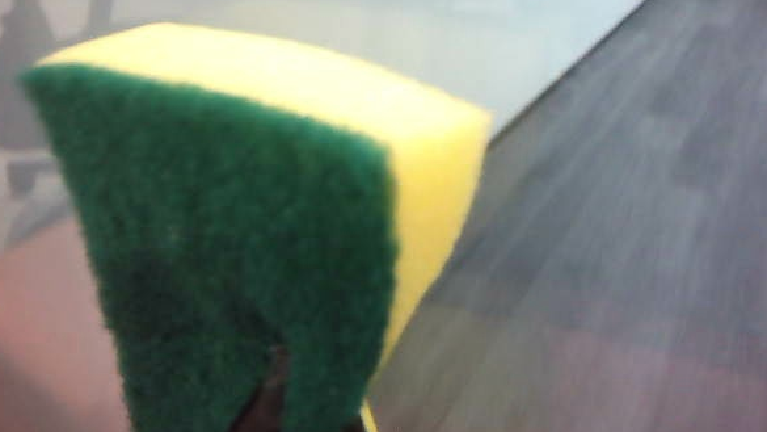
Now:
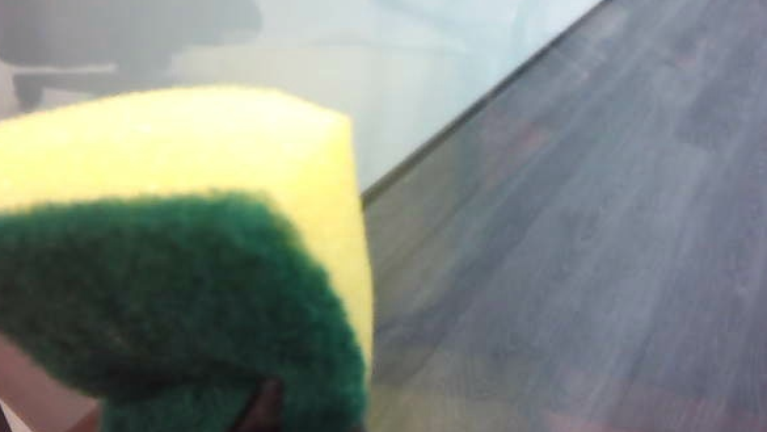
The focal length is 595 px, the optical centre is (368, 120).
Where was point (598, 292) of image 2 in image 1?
[612, 345]
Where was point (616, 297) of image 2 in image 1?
[631, 349]
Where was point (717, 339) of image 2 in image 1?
[739, 383]
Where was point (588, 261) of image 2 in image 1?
[598, 315]
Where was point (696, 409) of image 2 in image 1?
out of view
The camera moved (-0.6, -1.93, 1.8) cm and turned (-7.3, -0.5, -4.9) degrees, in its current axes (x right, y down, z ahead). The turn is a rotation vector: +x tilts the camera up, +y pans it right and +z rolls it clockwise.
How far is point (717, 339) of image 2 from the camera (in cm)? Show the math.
In image 1: (739, 383)
Lens distortion: small
Corrected for the turn = (739, 383) rotated by (7.3, 0.5, 4.9) degrees = (708, 327)
Disparity in y = 327 - 339 = -12 px
Pixels from centre = 327 - 120 = 207 px
Depth = (focal length * move down - pixels from centre * move ahead) / disparity = (595 * (-1.93) - 207 * 1.8) / (-12) = (-1148.35 - 372.6) / (-12) = -1520.95 / (-12) = 126.7 cm
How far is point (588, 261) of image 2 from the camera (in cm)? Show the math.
In image 1: (598, 315)
Lens distortion: small
Corrected for the turn = (598, 315) rotated by (7.3, 0.5, 4.9) degrees = (582, 253)
Disparity in y = 253 - 261 = -8 px, too small to triangulate
Depth: about 139.5 cm
